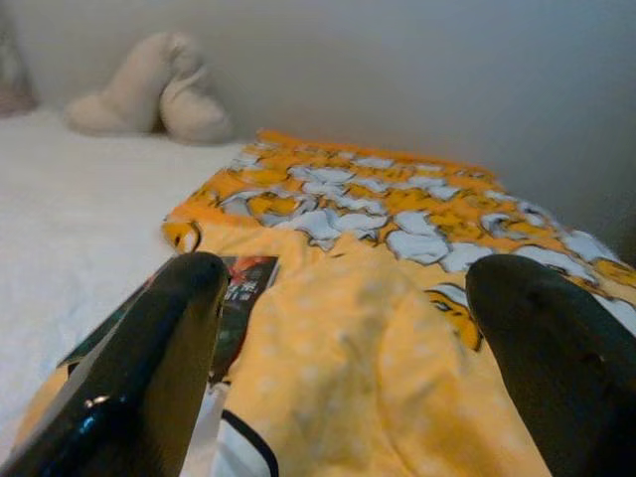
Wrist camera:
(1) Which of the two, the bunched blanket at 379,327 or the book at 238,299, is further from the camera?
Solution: The book, it's more distant.
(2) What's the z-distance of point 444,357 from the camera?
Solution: Maybe 29.7 cm.
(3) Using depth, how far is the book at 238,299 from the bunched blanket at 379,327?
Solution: About 15.6 cm.
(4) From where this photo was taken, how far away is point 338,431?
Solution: It's about 26.1 cm away.
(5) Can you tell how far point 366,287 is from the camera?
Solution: Looks like 33.9 cm.
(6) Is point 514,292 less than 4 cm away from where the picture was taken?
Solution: no
